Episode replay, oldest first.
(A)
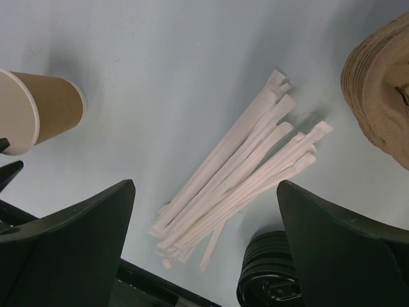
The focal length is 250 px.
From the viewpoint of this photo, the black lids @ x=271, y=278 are 25.9 cm away.
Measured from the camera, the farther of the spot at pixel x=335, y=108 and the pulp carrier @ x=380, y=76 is the spot at pixel x=335, y=108.
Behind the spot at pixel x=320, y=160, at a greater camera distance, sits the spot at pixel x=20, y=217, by 14.1 cm.
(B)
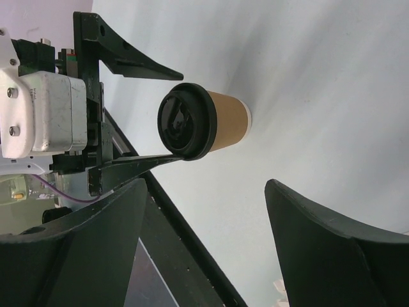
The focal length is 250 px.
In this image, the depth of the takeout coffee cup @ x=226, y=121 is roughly 28.0 cm.
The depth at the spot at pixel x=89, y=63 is 19.7 cm.
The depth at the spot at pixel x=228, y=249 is 38.3 cm.
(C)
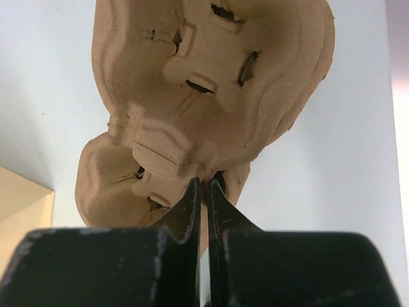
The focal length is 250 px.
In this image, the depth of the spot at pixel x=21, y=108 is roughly 30.4 cm.
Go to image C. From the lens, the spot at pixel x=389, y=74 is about 20.2 cm away.
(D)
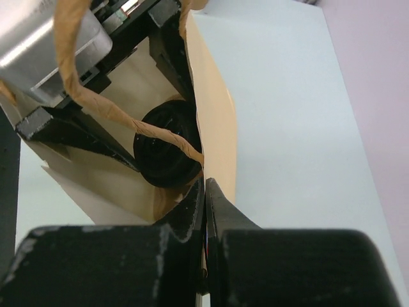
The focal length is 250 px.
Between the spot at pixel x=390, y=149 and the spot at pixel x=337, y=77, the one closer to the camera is the spot at pixel x=390, y=149.
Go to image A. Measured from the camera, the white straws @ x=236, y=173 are 28.7 cm away.
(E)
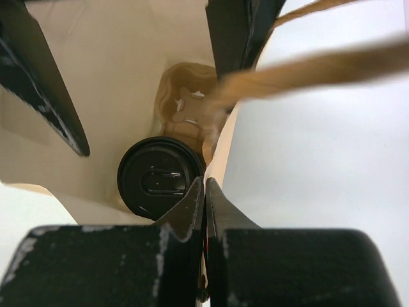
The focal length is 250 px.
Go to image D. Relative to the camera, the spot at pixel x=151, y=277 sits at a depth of 3.1 cm.
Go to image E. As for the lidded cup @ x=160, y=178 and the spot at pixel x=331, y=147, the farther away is the spot at pixel x=331, y=147.
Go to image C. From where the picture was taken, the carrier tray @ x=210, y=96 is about 13.5 cm away.
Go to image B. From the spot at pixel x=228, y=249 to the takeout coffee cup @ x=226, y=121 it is 21.0 cm.
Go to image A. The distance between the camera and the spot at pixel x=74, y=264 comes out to 8.3 cm.
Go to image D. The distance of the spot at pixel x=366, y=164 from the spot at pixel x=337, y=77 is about 22.6 cm.
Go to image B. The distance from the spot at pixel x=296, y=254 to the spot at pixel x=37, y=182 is 102.0 cm.
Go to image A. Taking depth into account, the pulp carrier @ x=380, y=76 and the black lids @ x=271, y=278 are 21.0 cm apart.
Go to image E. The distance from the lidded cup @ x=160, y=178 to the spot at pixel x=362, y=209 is 36.5 cm.
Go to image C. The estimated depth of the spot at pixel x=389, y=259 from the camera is 24.7 cm.
